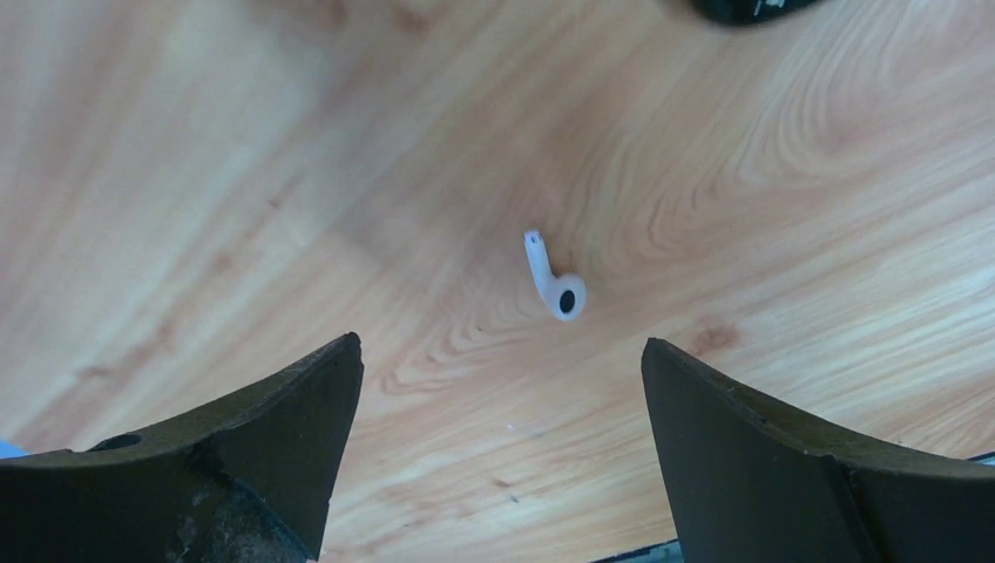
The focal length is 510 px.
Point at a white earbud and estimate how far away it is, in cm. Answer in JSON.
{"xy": [554, 283], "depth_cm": 16.9}
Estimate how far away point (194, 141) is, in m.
0.156
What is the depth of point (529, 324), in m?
0.186
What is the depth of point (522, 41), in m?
0.128
